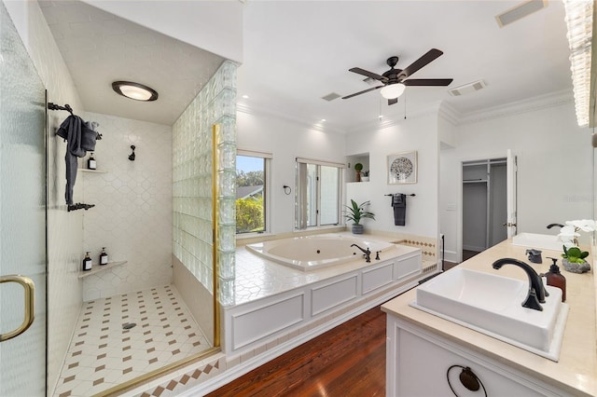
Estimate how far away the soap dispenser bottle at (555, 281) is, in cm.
118.5
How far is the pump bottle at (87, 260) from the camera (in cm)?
256.6
